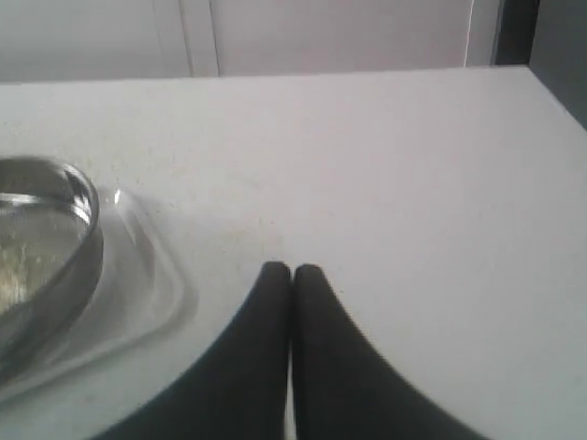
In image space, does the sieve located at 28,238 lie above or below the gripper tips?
Above.
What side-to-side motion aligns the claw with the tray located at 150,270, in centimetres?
10.4 centimetres to the left.
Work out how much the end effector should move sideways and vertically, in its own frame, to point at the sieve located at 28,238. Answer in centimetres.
20.8 centimetres to the left / 13.3 centimetres down.
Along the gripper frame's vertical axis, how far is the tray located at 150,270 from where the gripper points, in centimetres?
14.3 centimetres down.
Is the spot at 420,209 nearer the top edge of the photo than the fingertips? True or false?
True.
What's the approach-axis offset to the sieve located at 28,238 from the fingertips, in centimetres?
27.8 centimetres.
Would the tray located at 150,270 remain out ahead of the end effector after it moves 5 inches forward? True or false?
True.
